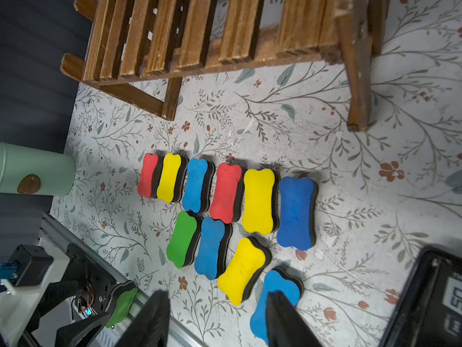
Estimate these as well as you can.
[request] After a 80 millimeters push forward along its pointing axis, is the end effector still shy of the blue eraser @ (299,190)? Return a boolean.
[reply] true
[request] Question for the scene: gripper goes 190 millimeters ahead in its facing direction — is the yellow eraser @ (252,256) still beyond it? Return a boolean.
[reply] false
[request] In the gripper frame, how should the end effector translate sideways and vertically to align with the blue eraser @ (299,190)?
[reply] right by 83 millimeters, down by 32 millimeters
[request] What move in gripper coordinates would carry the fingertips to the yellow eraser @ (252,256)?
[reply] right by 37 millimeters, down by 106 millimeters, forward by 129 millimeters
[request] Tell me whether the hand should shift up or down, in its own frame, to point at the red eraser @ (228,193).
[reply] down
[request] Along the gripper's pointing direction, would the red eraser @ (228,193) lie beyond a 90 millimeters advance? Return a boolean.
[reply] true
